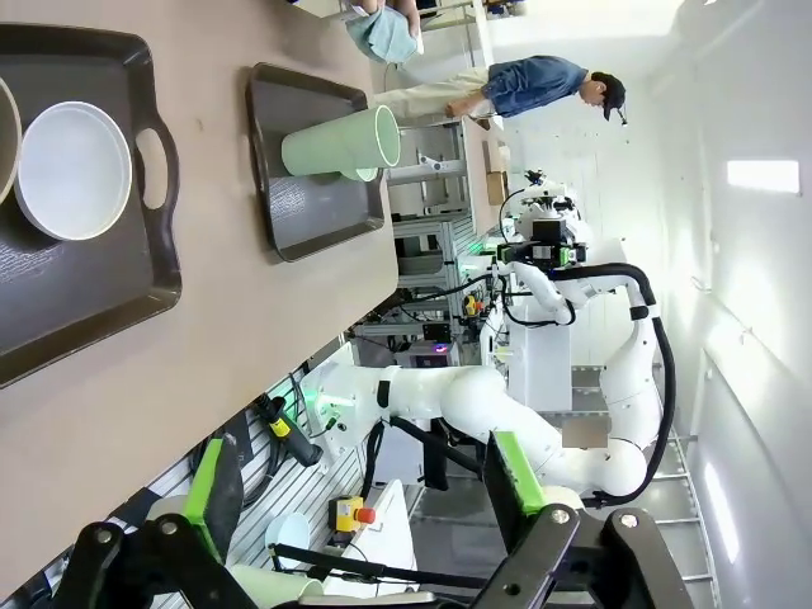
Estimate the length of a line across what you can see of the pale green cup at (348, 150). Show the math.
Real size ≈ 17.0 cm
Edge pixels: (288, 170), (398, 134)
Apparent size = √((398 − 288)² + (170 − 134)²) = 116 px
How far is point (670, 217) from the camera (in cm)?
427.0
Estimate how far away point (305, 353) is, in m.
0.71
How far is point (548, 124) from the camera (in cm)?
451.7
